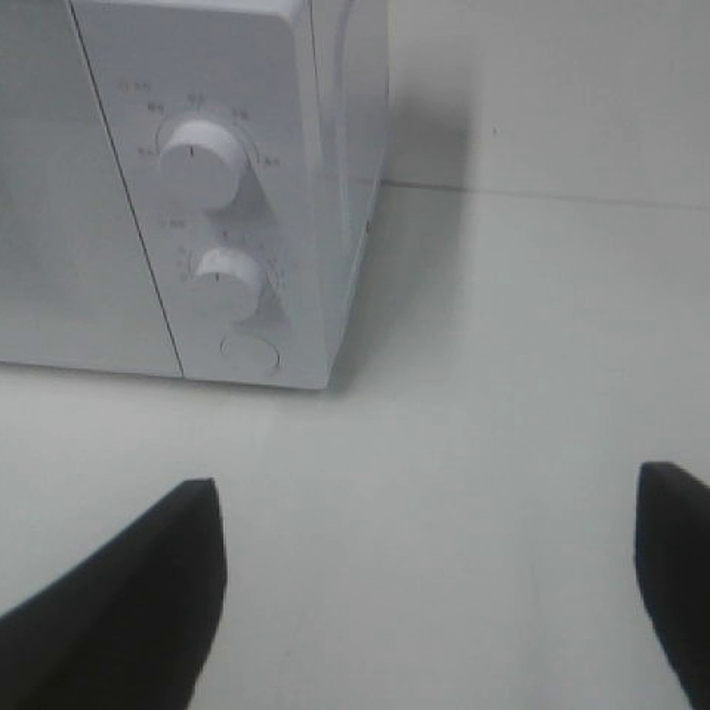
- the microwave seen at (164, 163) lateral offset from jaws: 11.0 cm to the left
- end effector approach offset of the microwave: 23.9 cm
